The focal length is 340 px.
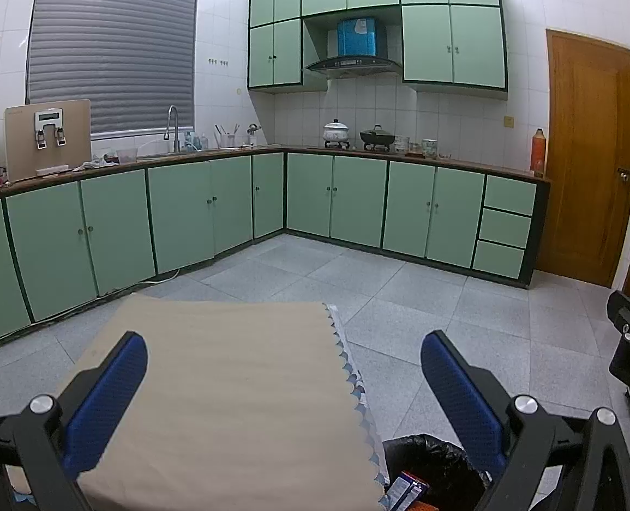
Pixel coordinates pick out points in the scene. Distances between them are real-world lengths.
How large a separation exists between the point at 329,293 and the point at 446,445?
1.373 m

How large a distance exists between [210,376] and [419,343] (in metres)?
1.196

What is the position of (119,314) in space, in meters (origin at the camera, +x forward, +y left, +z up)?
(0.704, 0.469, -0.147)

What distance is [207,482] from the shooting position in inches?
13.54

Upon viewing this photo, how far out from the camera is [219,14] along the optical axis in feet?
7.651

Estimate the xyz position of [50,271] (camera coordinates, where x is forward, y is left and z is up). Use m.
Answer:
(1.275, 1.294, -0.093)

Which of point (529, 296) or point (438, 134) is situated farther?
point (438, 134)

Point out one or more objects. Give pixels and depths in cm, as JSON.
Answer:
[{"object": "beige tablecloth", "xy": [228, 404], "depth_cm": 49.0}]

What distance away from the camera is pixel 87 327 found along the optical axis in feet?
4.628

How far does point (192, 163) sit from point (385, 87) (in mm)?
1808

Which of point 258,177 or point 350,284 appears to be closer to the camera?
point 350,284

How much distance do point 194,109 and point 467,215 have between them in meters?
2.252

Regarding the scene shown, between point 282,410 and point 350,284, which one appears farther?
point 350,284

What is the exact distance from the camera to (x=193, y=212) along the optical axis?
2045 mm

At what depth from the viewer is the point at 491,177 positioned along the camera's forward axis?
1.995 m

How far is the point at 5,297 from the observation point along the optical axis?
106.0 cm

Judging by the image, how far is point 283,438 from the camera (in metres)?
0.433

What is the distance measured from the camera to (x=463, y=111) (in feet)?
7.833
